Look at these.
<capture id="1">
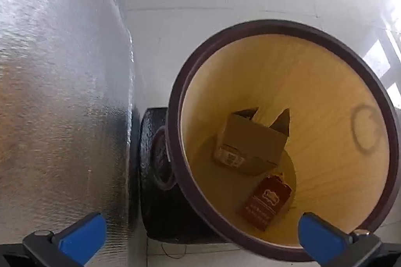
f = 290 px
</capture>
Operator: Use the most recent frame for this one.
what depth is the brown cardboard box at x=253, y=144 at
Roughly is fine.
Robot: 40 centimeters.
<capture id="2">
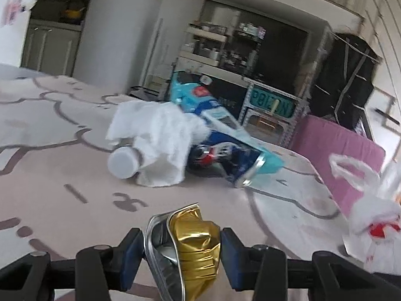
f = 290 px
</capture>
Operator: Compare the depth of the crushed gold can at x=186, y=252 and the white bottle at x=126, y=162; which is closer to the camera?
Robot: The crushed gold can.
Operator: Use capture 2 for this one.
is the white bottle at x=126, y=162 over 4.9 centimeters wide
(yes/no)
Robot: No.
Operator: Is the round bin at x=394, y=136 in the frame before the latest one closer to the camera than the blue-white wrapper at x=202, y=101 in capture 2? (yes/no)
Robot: Yes.
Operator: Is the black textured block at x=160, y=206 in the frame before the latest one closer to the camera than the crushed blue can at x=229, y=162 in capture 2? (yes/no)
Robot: No.
